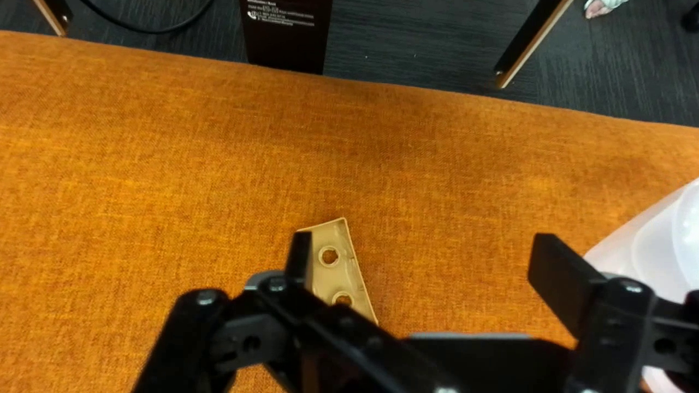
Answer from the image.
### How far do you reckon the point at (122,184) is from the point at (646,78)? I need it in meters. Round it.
1.14 meters

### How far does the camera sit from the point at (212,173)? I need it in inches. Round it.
13 inches

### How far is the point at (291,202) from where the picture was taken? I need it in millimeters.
328 millimeters

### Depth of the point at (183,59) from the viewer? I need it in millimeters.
359 millimeters

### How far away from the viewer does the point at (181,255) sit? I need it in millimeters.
308 millimeters

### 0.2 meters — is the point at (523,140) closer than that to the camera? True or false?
false

